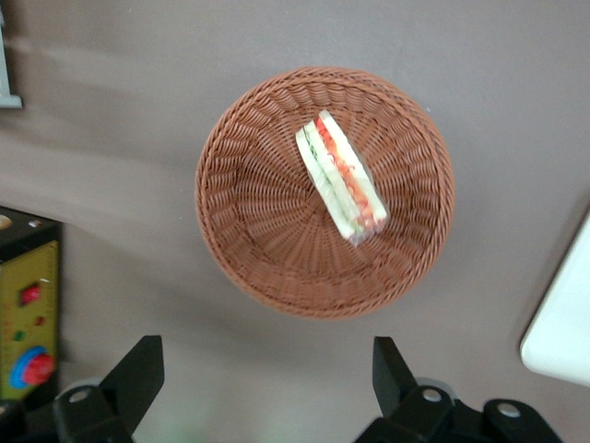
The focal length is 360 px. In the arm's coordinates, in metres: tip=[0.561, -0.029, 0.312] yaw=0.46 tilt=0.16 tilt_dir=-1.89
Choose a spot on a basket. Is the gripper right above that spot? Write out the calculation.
Basket: at (249, 212)
Going straight down, the gripper lands at: (312, 202)
Error right in the image ≈ -0.082 m
Error up in the image ≈ -0.015 m
Image right, in the arm's axes = (cos(yaw), sin(yaw)) = (cos(0.46), sin(0.46)) = (0.896, 0.444)
Image up, in the arm's axes = (-sin(yaw), cos(yaw)) = (-0.444, 0.896)
Move = error right × image right + error up × image up = -0.082 × (0.896, 0.444) + (-0.015) × (-0.444, 0.896) = (-0.067, -0.050) m
Target = tip + move = (0.561, -0.029) + (-0.067, -0.050) = (0.494, -0.079) m
Length of the move = √((-0.067)² + (-0.050)²) = 0.084 m
Lined up (within 0.02 m)? 0.084 ≥ 0.02, so no
